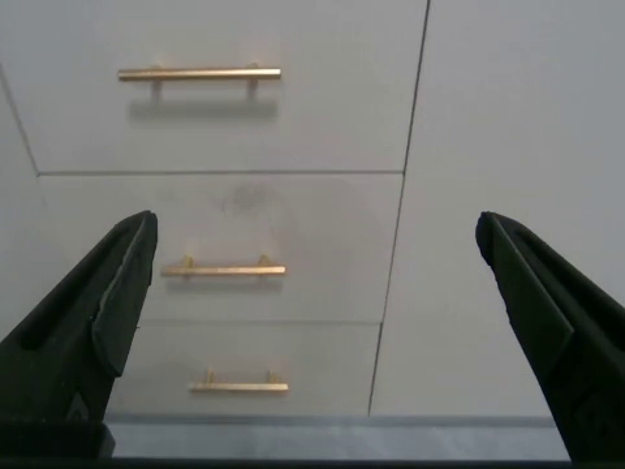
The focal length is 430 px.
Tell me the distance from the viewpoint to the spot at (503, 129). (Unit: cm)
roughly 44.9 cm
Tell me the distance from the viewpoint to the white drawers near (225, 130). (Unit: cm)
roughly 43.3 cm
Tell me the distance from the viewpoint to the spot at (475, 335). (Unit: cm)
roughly 63.5 cm
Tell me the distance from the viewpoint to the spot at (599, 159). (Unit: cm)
roughly 47.8 cm
